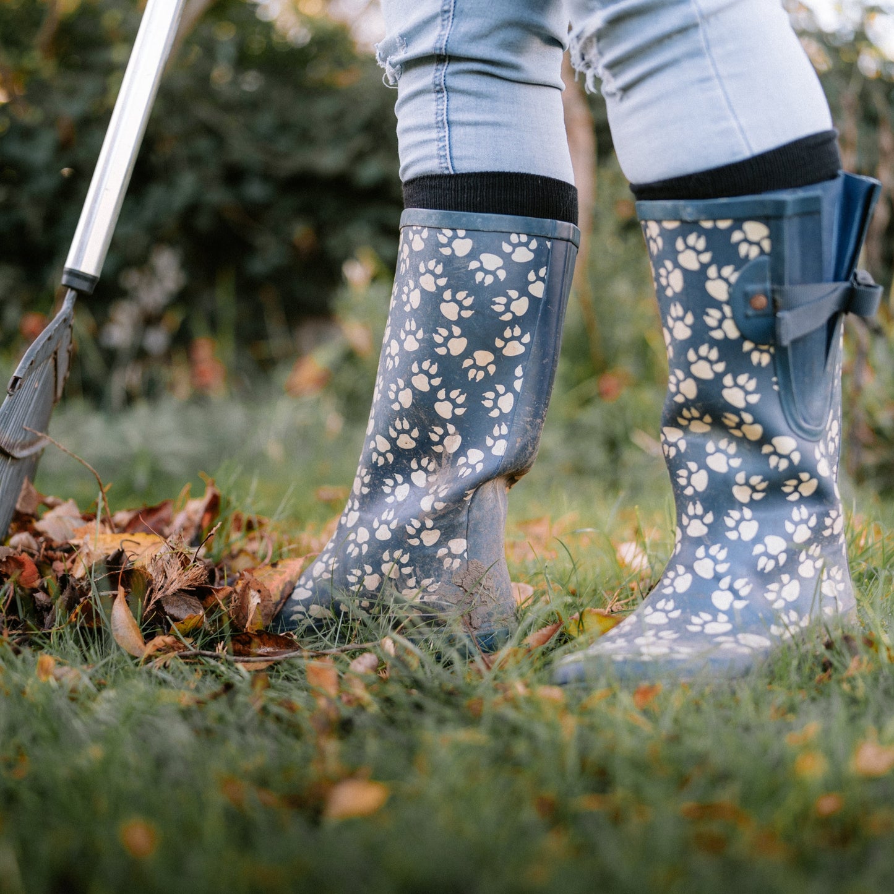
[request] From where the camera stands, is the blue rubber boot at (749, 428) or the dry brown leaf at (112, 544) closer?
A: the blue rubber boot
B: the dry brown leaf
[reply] A
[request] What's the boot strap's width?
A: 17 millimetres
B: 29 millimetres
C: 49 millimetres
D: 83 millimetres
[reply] B
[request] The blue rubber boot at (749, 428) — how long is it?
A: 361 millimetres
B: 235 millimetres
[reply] A
